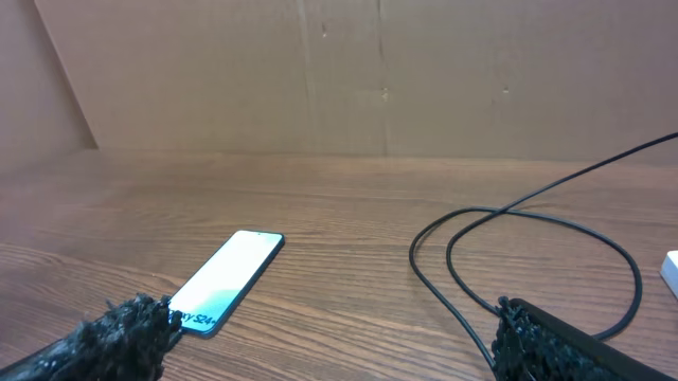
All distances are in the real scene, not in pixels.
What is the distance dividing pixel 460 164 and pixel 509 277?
270 mm

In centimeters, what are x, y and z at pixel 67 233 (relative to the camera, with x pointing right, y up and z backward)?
(-42.7, -7.1, -54.2)

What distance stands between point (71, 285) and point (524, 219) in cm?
56.4

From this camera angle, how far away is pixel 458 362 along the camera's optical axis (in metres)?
0.27

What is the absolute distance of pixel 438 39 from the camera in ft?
1.75

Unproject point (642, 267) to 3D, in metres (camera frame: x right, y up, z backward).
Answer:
(0.297, -0.076, -0.330)

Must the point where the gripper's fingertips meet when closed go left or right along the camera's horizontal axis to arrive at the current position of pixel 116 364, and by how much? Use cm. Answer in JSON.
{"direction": "left", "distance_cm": 4.8}

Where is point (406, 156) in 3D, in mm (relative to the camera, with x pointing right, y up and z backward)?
(130, 60, -636)

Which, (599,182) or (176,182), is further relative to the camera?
(176,182)

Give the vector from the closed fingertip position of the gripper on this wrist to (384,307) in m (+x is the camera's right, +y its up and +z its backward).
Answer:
(0.046, -0.079, -0.233)

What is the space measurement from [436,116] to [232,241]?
387 mm

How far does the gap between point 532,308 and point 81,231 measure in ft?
2.12

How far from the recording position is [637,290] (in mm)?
305

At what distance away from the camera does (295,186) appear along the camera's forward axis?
0.58 meters

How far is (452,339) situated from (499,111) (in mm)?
395

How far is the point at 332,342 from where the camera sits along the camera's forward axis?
0.30 metres

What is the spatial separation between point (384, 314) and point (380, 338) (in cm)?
2.6

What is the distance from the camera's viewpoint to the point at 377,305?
33.2 cm

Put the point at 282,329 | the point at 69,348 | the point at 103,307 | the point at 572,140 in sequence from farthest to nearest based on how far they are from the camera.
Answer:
1. the point at 572,140
2. the point at 103,307
3. the point at 282,329
4. the point at 69,348

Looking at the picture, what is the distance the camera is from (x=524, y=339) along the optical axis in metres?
0.08

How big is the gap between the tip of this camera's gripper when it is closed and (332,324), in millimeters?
241

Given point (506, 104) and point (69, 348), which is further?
point (506, 104)

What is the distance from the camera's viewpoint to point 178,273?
41.3cm

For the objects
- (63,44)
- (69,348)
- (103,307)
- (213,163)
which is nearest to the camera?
(69,348)

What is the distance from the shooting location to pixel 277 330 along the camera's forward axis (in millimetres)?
320

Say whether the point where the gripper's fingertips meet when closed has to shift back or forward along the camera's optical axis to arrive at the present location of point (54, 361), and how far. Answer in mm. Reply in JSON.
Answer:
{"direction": "back", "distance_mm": 36}
